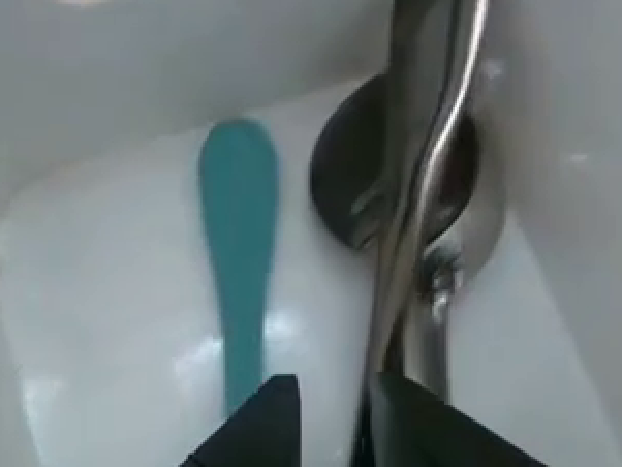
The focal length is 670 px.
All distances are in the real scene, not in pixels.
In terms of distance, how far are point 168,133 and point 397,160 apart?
0.06 meters

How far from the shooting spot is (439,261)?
148 mm

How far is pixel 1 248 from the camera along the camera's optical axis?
15.2 cm

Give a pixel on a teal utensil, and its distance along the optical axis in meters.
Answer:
(236,248), 0.159 meters

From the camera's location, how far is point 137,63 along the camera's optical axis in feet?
0.45

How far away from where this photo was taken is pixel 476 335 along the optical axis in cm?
15.9

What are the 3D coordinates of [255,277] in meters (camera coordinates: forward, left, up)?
(0.157, 0.013, -0.011)

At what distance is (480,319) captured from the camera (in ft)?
0.53

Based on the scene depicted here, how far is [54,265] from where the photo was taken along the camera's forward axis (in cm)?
15.2

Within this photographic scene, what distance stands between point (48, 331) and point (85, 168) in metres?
0.04

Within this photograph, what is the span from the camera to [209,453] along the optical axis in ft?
0.24

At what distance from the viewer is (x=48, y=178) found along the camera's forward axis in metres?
0.16

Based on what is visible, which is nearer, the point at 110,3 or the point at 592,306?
the point at 110,3

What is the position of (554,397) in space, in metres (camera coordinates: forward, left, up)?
(0.156, -0.057, -0.039)

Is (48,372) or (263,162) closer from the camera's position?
(48,372)

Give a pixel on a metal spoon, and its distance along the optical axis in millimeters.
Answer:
(422, 156), 134 millimeters

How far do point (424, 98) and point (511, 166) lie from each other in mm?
39
